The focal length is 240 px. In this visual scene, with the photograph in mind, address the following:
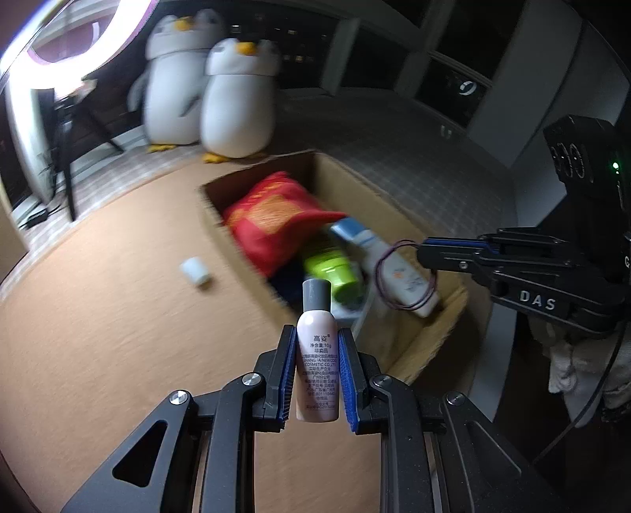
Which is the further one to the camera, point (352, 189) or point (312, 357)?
point (352, 189)

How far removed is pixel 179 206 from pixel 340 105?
649 mm

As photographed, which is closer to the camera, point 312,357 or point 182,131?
point 312,357

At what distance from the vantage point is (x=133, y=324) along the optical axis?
0.18 metres

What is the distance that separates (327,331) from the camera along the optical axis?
113 millimetres

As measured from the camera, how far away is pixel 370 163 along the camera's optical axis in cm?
44.9

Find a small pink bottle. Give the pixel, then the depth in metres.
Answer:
[317,361], 0.108 metres

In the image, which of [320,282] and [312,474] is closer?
[320,282]

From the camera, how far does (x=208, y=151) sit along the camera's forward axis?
0.34 m

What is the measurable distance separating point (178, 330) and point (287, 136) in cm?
41.4

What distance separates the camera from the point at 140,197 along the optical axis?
10.69 inches

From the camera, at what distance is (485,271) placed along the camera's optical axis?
111 millimetres

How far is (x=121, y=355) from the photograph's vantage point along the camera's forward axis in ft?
0.54

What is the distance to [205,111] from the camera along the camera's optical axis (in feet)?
0.89

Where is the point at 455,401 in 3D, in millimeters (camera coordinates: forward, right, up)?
(64, 47, -46)

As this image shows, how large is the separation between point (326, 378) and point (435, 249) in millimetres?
110

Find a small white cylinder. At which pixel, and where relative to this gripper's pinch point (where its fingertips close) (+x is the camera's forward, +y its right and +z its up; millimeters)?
(195, 270), offset (92, -121, 33)

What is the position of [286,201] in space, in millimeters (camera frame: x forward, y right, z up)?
(216, -29, 62)

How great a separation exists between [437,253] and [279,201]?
14.2cm
